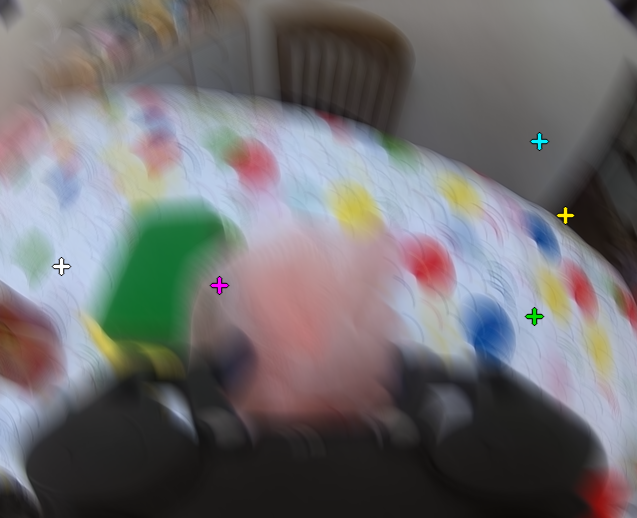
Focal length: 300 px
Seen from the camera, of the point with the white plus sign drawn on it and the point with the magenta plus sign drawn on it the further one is the point with the white plus sign drawn on it.
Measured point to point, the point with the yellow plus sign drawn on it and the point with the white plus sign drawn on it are 224.7 centimetres apart.
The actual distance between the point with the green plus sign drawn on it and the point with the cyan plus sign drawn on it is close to 89.6 centimetres.
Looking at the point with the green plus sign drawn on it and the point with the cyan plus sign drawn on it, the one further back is the point with the cyan plus sign drawn on it.
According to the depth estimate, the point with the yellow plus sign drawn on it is 137.9 centimetres from the camera.
